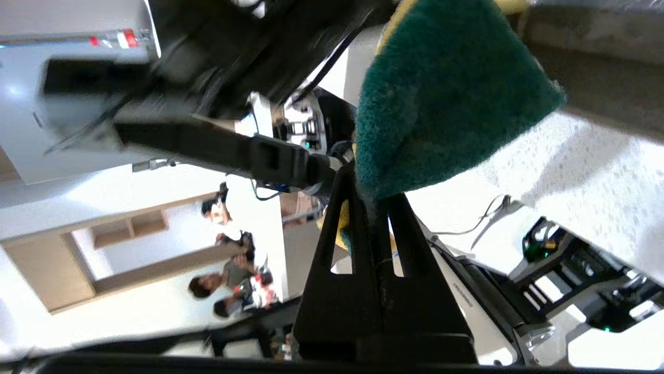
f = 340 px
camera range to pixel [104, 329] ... 331.7 cm
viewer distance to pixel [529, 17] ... 50.7 cm
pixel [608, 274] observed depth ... 85.6 cm
